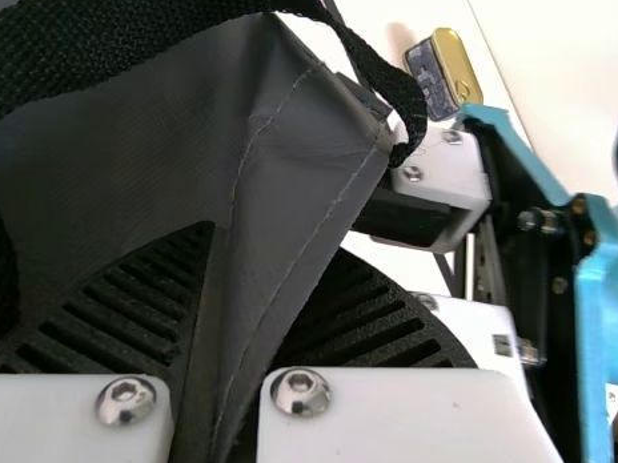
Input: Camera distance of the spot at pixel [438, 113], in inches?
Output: Approx. 23.1 in
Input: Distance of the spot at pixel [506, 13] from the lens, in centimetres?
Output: Approx. 70.4 cm
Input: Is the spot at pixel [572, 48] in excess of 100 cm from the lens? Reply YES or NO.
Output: NO
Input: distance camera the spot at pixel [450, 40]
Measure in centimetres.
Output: Approx. 57.8 cm
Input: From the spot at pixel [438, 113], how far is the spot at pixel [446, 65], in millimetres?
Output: Approx. 53 mm
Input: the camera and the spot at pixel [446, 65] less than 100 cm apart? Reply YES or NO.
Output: YES
